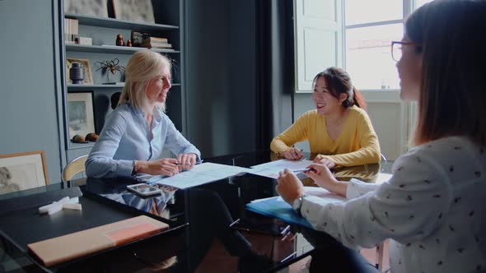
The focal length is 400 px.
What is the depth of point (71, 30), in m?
3.033
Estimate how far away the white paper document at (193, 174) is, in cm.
151.1
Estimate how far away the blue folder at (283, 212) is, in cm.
105.3
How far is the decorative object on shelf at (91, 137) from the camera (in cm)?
318.2
